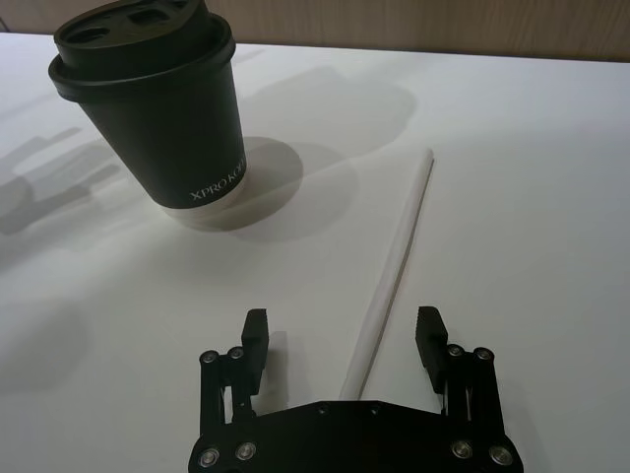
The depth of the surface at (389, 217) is 0.23m.
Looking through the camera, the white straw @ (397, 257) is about 0.21m away.
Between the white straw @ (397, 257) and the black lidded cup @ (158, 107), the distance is 0.14m.
